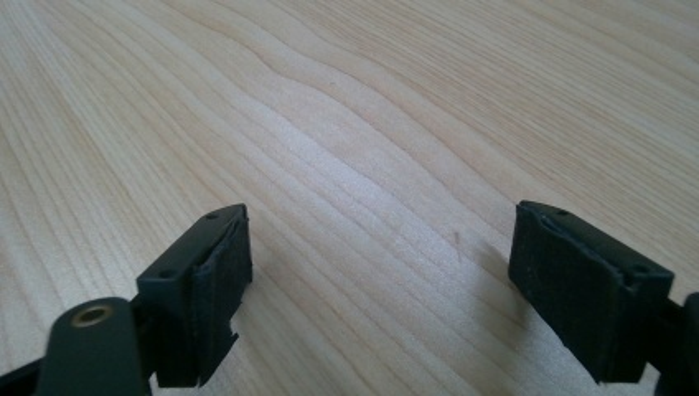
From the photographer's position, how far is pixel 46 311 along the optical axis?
0.323ft

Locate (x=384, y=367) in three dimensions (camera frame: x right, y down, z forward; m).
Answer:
(0.009, 0.044, 0.092)

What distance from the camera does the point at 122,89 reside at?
0.456ft

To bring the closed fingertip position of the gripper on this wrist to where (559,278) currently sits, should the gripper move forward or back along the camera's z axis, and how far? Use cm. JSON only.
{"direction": "back", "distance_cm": 4.0}

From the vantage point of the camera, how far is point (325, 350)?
94 mm

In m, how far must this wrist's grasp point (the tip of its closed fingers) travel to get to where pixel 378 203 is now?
0.006

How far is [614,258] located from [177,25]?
0.18 m

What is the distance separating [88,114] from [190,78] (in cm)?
3.9

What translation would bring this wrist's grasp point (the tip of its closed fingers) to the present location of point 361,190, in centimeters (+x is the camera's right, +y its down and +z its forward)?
(-0.5, -0.9, 0.5)

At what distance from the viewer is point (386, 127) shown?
0.13 meters

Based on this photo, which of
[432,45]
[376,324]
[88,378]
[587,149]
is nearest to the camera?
[88,378]

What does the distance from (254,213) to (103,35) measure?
0.12 m

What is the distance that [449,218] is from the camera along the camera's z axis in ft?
0.37

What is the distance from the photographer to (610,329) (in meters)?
0.06

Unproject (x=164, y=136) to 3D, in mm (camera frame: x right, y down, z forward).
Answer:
(-66, -22, 128)

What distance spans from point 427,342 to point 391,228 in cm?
3.4

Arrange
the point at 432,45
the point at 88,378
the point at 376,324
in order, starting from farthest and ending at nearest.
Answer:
the point at 432,45, the point at 376,324, the point at 88,378

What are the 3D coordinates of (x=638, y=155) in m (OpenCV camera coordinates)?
(0.101, -0.015, 0.124)

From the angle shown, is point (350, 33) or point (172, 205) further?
point (350, 33)

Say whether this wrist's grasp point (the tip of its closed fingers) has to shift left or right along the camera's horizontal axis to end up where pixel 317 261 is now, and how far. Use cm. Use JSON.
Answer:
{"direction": "left", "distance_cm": 1.8}

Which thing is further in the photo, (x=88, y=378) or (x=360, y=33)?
(x=360, y=33)

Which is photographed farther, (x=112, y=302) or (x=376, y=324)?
(x=376, y=324)

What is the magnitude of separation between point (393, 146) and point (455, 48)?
0.196 feet

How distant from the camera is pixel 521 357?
93mm

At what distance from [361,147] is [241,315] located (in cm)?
6.7

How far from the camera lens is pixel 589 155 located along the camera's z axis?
0.408ft

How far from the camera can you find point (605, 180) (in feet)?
0.39
